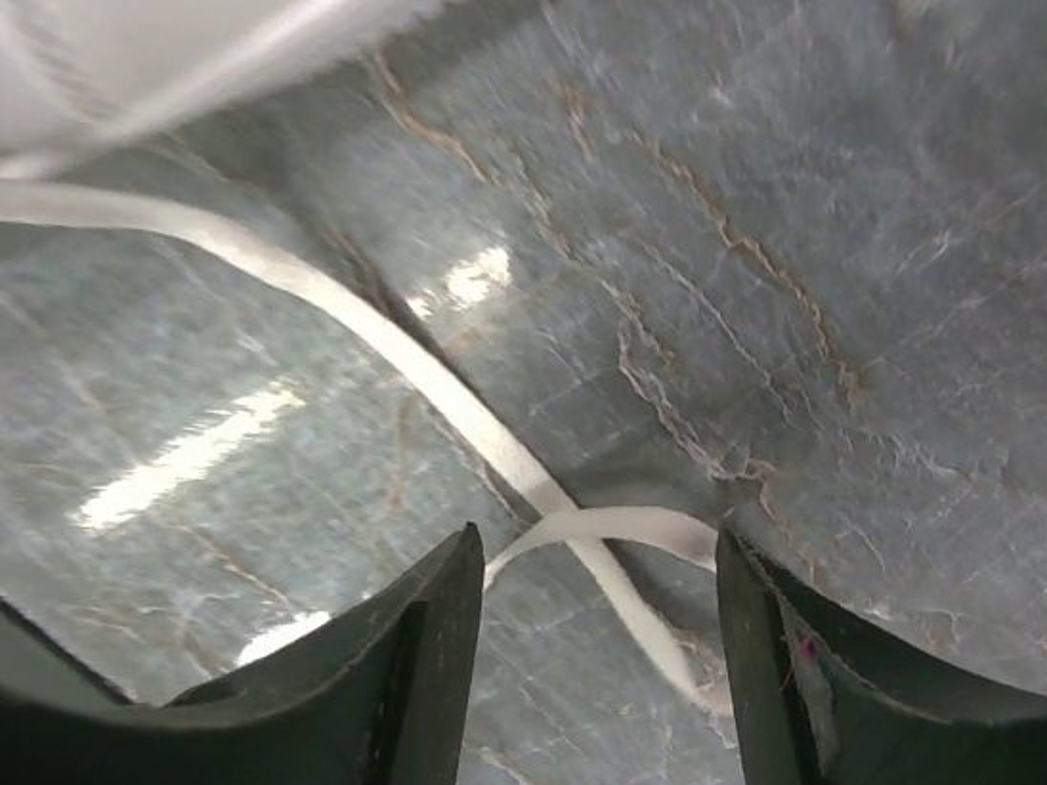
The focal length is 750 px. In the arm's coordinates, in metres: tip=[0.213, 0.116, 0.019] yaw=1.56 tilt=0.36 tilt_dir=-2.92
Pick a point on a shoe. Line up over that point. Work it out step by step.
Shoe: pixel (107, 65)
Where the gripper would land: (602, 519)
Error right in the picture ~ -0.049 m
Error up in the picture ~ 0.088 m
Picture right, in the arm's axes = (cos(yaw), sin(yaw)) = (cos(1.56), sin(1.56)) = (0.011, 1.000)
Picture up, in the arm's axes = (-sin(yaw), cos(yaw)) = (-1.000, 0.011)
Move = error right * picture right + error up * picture up = -0.049 * (0.011, 1.000) + 0.088 * (-1.000, 0.011) = (-0.089, -0.048) m
New position = tip + move = (0.213, 0.116) + (-0.089, -0.048) = (0.124, 0.068) m
Distance to move = sqrt((-0.089)**2 + (-0.048)**2) = 0.101 m
Lined up already (within 0.02 m)? 0.101 >= 0.02, so no
